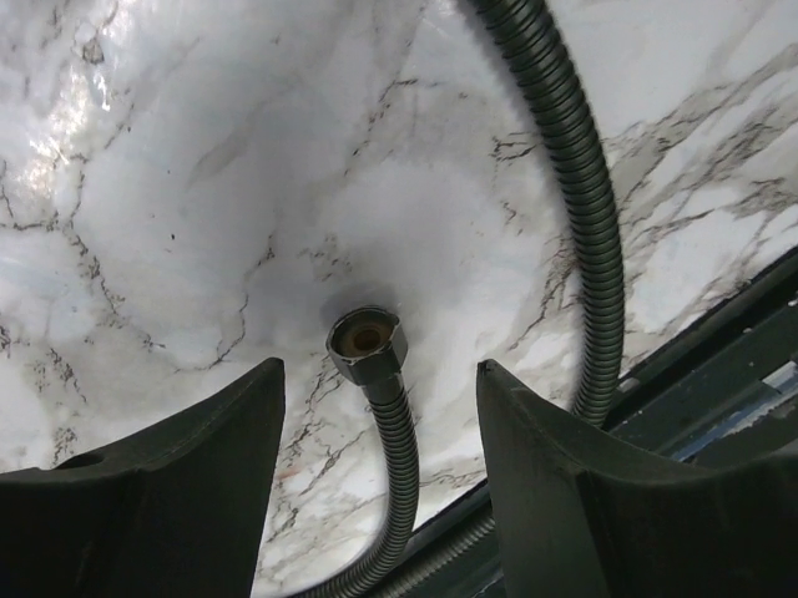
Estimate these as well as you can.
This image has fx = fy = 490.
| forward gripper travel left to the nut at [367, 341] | 0.9 cm. |
